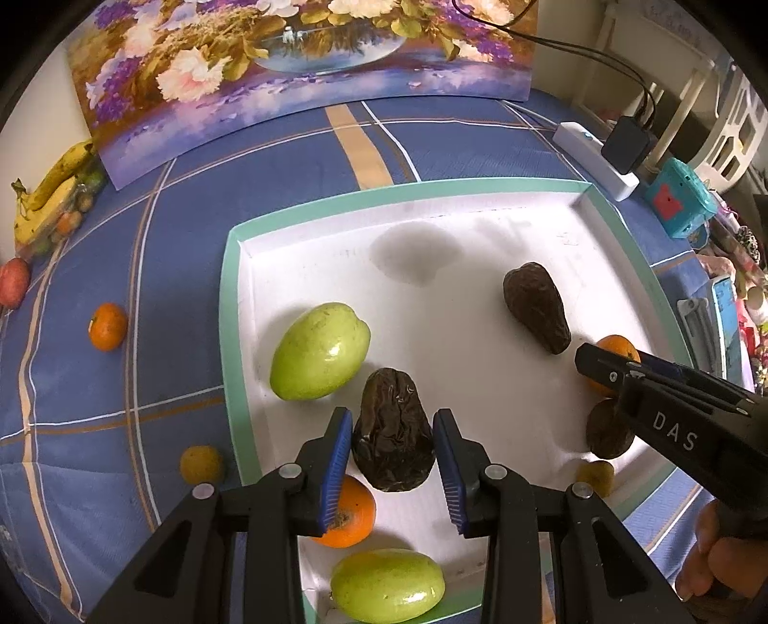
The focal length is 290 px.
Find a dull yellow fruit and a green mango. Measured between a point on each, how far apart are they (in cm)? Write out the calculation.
Dull yellow fruit: at (202, 463), depth ≈ 11.7 cm
Green mango: at (319, 353), depth ≈ 12.3 cm
Difference in the image plane ≈ 8.6 cm
Depth difference = 12.3 - 11.7 = 0.6 cm
Total distance = √(difference in the image plane² + depth difference²) = √(8.6² + 0.6²) = 8.6 cm
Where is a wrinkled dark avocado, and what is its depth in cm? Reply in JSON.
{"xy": [391, 432], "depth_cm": 11.1}
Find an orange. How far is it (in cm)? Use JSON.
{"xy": [353, 516], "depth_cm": 10.3}
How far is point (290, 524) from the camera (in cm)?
5.9
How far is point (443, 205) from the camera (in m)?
0.188
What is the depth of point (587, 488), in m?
0.060
